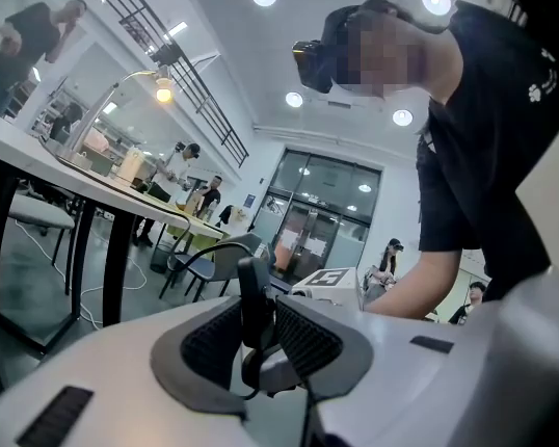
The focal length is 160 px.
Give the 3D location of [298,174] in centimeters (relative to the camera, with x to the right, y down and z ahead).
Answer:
(68.8, -171.7, 535.0)

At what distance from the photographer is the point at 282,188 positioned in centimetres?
531.2

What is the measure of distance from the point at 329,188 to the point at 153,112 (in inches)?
205.84

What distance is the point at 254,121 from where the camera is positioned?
519.1cm

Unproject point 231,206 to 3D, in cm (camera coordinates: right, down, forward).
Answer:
(-153.1, -54.9, 480.7)

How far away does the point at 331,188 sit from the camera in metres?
4.984

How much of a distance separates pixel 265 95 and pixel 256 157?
89.53 inches

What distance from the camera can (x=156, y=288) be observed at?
1102 millimetres

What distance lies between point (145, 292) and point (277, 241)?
4.074 metres

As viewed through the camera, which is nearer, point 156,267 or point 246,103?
point 156,267

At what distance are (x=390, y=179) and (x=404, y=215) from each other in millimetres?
1177

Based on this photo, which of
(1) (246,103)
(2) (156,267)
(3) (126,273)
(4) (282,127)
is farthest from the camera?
(4) (282,127)

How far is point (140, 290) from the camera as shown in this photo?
3.077 ft

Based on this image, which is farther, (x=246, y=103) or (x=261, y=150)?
(x=261, y=150)

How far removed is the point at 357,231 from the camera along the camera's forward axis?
4.492 m

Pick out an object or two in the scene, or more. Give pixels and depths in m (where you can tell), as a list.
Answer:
- black cord switch (251, 284)
- bench (30, 148)
- lamp (164, 87): 0.347 m

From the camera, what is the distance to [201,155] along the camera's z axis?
3848 mm

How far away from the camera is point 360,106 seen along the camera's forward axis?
12.016 ft
